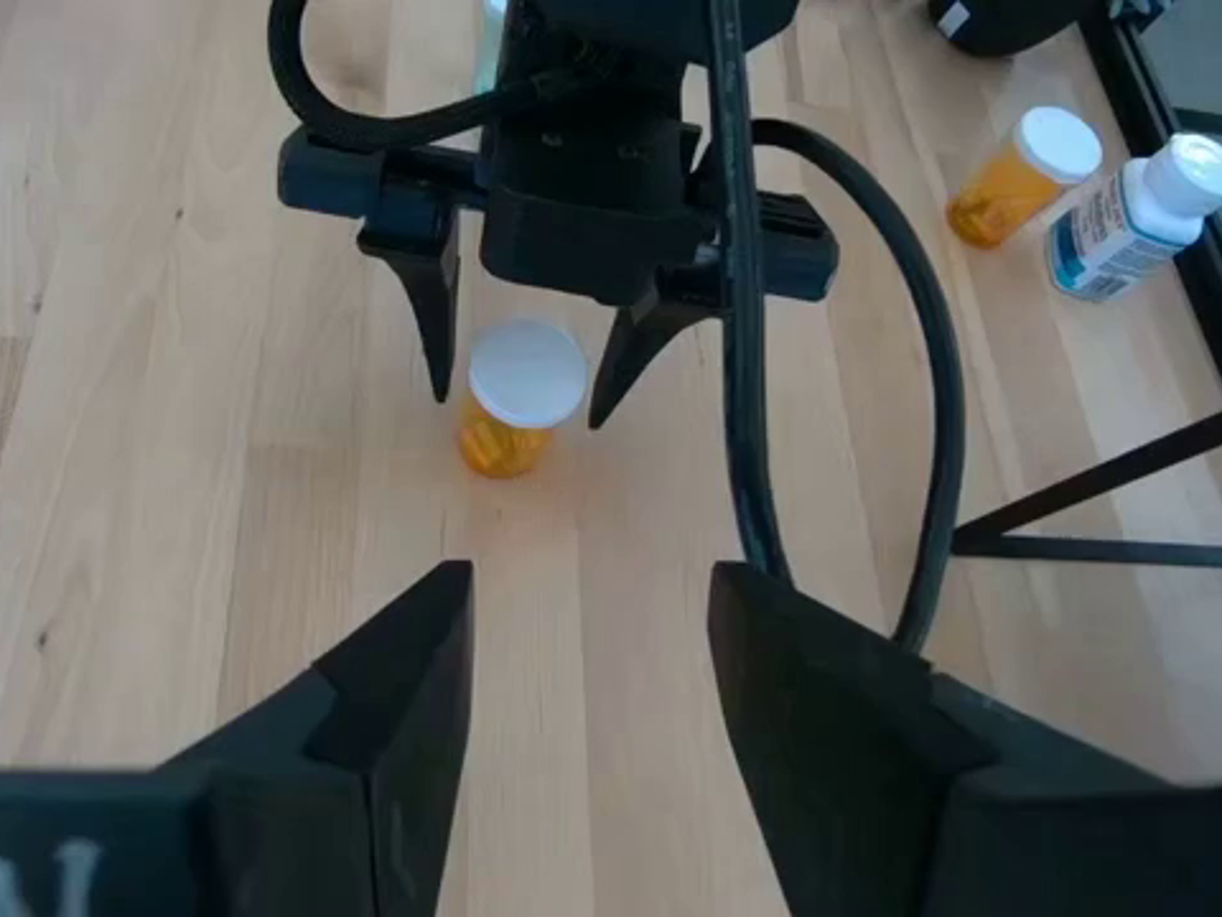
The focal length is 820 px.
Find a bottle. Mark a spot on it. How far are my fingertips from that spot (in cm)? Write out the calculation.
Where the fingertips would meet: at (591, 594), depth ~ 10.9 cm
Bottle: at (1131, 225), depth ~ 42.4 cm
Forward = object depth - fingertip depth = 42.4 - 10.9 = 31.5 cm
Right of the fingertips ~ 31.3 cm
Down from the fingertips ~ -13.8 cm
Straight-line distance = sqrt(forward**2 + right**2 + down**2) = sqrt(31.5**2 + 31.3**2 + (-13.8)**2) = 46.5 cm
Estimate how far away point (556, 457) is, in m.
0.371
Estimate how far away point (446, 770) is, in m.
0.084
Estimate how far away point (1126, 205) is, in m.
0.426
